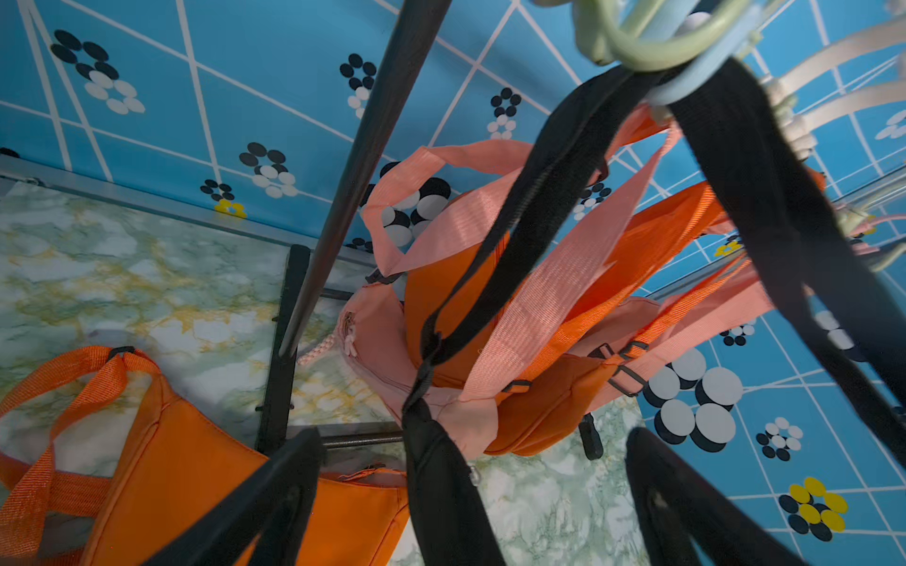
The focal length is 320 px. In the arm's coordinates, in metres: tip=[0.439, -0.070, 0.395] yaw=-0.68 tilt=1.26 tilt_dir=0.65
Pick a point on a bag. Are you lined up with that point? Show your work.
Bag: at (184, 464)
Spot straight below the gripper: (257, 527)
Offset right in the image ≈ -0.083 m
Offset up in the image ≈ 0.039 m
Image right, in the arm's axes = (cos(yaw), sin(yaw)) = (cos(-0.68), sin(-0.68)) = (0.778, -0.629)
Image up, in the arm's axes = (-sin(yaw), cos(yaw)) = (0.629, 0.778)
Move = offset right × image right + offset up × image up = -0.083 × (0.778, -0.629) + 0.039 × (0.629, 0.778) = (-0.040, 0.083) m
Goal = tip + move = (0.439, -0.070) + (-0.040, 0.083) = (0.399, 0.013) m
Length of the move = √((-0.040)² + 0.083²) = 0.092 m
Lined up (within 0.02 m)? 0.092 ≥ 0.02, so no
